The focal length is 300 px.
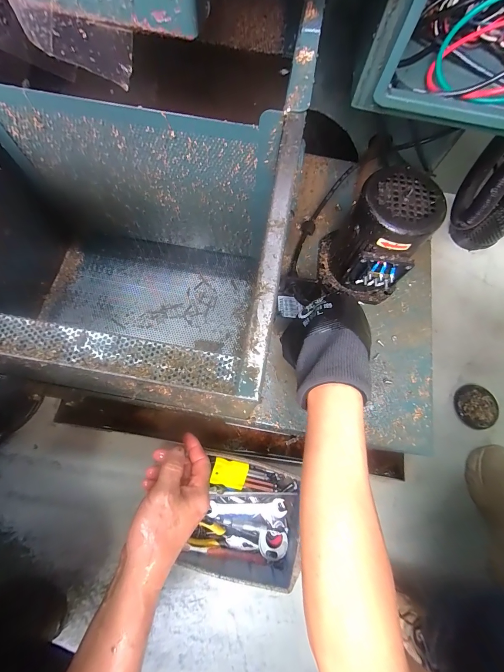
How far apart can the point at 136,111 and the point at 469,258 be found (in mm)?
863

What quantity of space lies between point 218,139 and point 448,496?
0.74m

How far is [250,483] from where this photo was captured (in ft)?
1.95

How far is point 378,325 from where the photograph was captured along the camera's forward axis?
0.45 meters

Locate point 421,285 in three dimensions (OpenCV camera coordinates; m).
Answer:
(0.276, -0.082, 0.479)

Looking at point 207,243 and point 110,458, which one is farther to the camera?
point 110,458

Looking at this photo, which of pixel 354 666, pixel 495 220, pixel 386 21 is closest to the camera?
pixel 354 666

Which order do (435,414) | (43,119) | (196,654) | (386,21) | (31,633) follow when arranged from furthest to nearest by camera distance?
(435,414) → (196,654) → (31,633) → (43,119) → (386,21)

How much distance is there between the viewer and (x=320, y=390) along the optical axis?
27.4 centimetres

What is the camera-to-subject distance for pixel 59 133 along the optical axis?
297 mm

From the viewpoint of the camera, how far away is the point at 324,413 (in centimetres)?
26.6

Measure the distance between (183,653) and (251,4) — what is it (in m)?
0.98

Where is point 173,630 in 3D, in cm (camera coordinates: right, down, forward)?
(-14.0, 52.8, 52.9)

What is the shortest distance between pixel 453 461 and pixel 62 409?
2.647 feet

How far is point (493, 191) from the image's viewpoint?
445mm

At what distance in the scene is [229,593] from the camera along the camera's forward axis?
551mm

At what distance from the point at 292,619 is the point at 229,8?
37.16 inches

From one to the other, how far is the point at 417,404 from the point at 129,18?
0.52 m

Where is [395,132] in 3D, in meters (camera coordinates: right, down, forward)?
(0.242, -0.343, 0.498)

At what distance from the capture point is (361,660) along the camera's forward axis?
7.72 inches

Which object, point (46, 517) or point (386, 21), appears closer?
point (386, 21)

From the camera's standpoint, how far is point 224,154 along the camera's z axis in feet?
0.96

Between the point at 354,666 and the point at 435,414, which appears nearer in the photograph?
the point at 354,666
